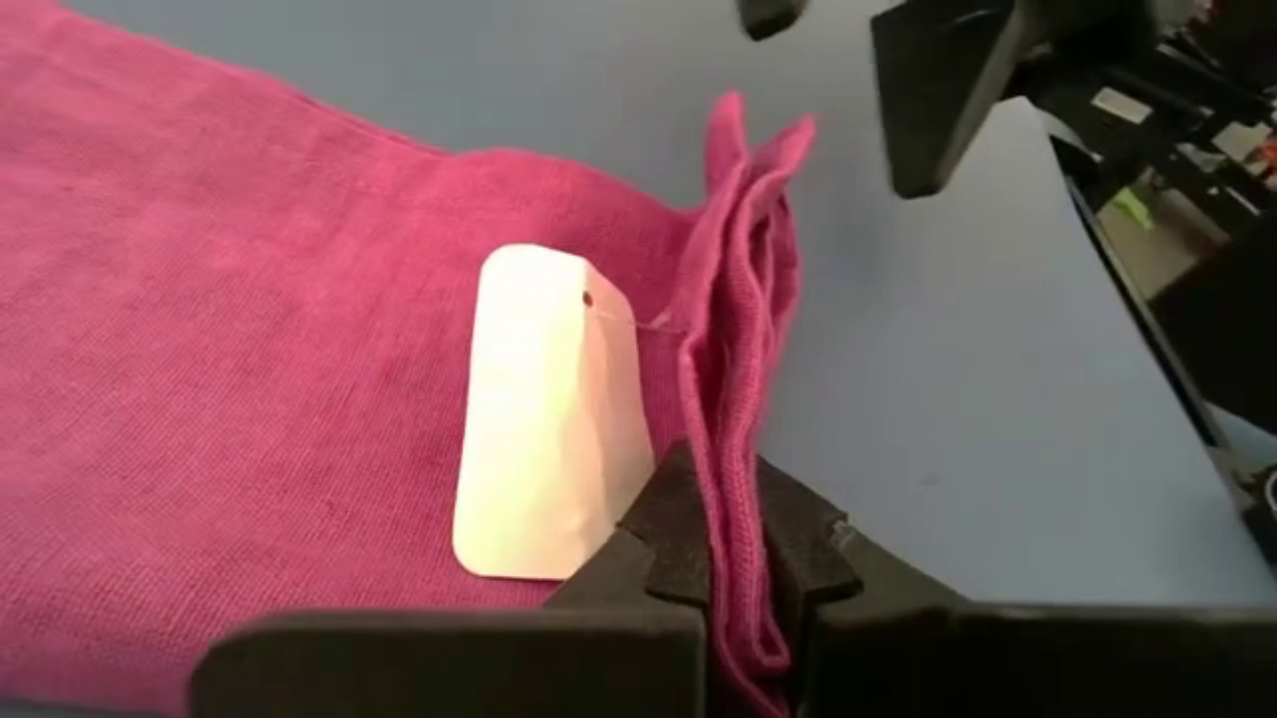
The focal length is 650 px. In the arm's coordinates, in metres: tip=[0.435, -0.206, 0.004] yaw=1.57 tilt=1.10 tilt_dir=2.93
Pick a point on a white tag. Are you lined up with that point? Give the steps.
White tag: pixel (549, 419)
Spot straight below the gripper: (679, 505)
Offset right in the image ≈ -0.026 m
Offset up in the image ≈ 0.011 m
Image right, in the arm's axes = (cos(yaw), sin(yaw)) = (cos(1.57), sin(1.57)) = (0.001, 1.000)
Image up, in the arm's axes = (-sin(yaw), cos(yaw)) = (-1.000, 0.001)
Move = offset right × image right + offset up × image up = -0.026 × (0.001, 1.000) + 0.011 × (-1.000, 0.001) = (-0.011, -0.026) m
Target = tip + move = (0.435, -0.206) + (-0.011, -0.026) = (0.424, -0.232) m
Distance to move = √((-0.011)² + (-0.026)²) = 0.028 m
Lined up (within 0.02 m)? 0.028 ≥ 0.02, so no
